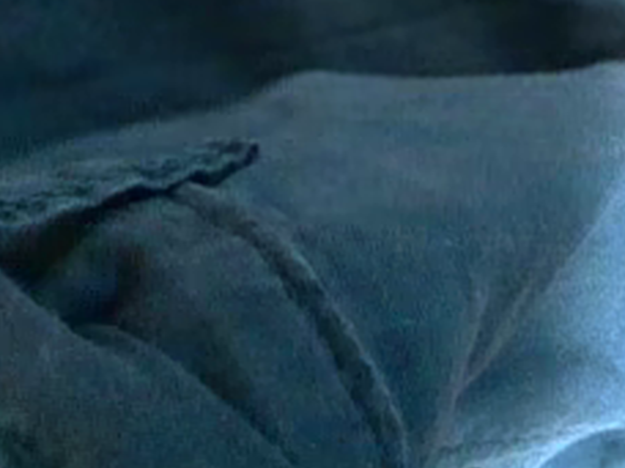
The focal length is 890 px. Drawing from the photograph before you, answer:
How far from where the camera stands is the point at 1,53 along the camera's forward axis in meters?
0.27

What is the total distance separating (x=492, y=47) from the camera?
34.5 cm

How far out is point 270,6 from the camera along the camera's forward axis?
1.007ft

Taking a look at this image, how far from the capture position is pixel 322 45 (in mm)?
314

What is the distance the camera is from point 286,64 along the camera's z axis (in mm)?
308

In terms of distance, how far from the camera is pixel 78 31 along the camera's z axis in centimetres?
28.1

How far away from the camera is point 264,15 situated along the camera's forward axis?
307mm
